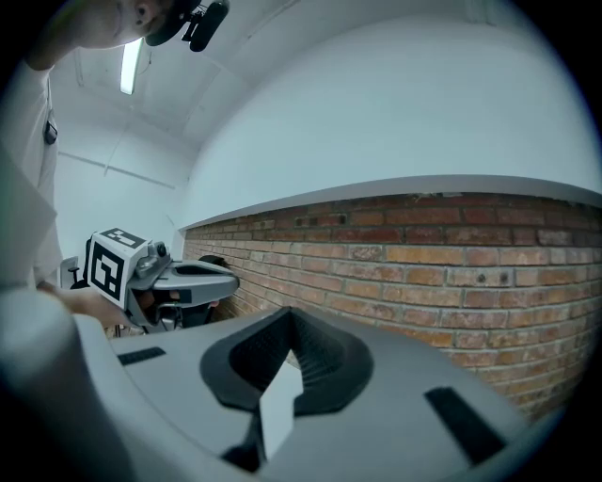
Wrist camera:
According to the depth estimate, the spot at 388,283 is 36.5 cm from the camera.
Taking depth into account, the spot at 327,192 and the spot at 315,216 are 15.3 cm apart.
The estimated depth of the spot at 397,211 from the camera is 38.1 cm.
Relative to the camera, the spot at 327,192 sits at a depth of 41.2 cm.
